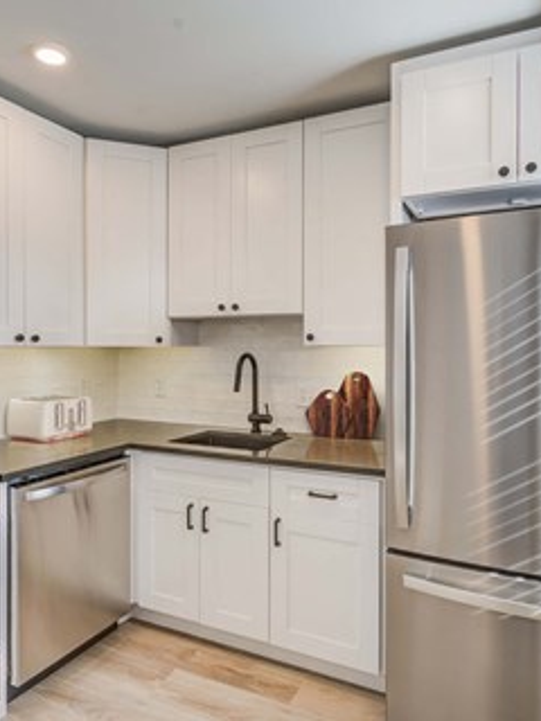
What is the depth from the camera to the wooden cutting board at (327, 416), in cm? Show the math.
Edges: (325, 389), (325, 438)
True size parallel to the image plane: about 24.7 cm
Size in the image = 438 - 389 = 49 px
Focal length: about 550 px
Distance from the camera = focal length * true size / size in the image = 550 * 24.7 / 49 = 277.2 cm
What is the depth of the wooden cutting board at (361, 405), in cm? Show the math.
Edges: (358, 371), (360, 439)
True size parallel to the image plane: about 34.2 cm
Size in the image = sqrt((360 - 358)^2 + (439 - 371)^2) = 68 px
Distance from the camera = focal length * true size / size in the image = 550 * 34.2 / 68 = 276.6 cm
